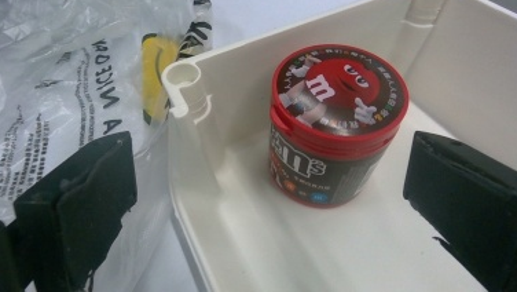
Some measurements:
The overall length of the tub works out to 9 centimetres.
Measured across, the tub comes to 6 centimetres.
The distance between the lens and the tub is 13 centimetres.
